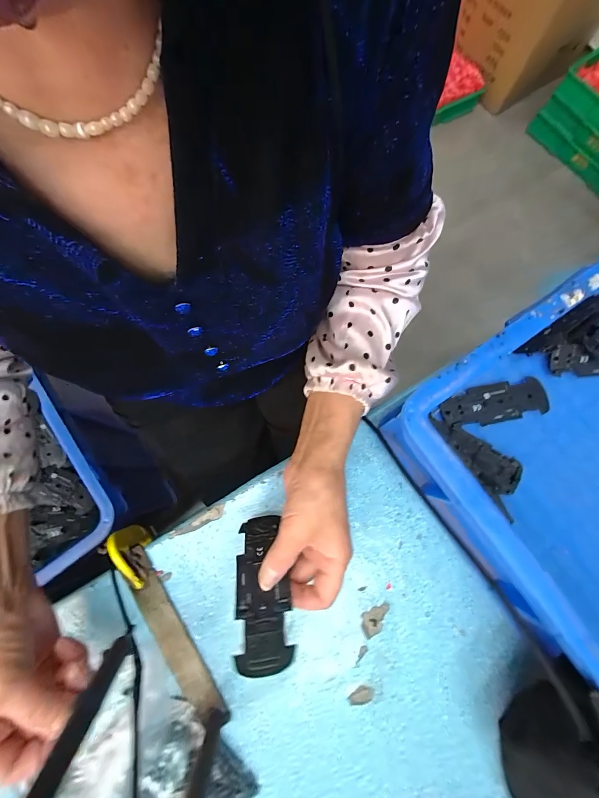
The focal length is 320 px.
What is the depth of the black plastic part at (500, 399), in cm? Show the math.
Edges: (438, 413), (547, 395)
Actual span ≈ 13.1 cm
Span in pixels = √((547 − 438)² + (413 − 395)²) = 110 px
Distance from the camera = focal length × actual span / span in pixels = 320 × 13.1 / 110 = 38.1 cm
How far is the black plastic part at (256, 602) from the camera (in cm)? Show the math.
Edges: (265, 515), (264, 676)
Actual span ≈ 13.8 cm
Span in pixels = √((265 − 264)² + (676 − 515)²) = 161 px
Distance from the camera = focal length × actual span / span in pixels = 320 × 13.8 / 161 = 27.4 cm
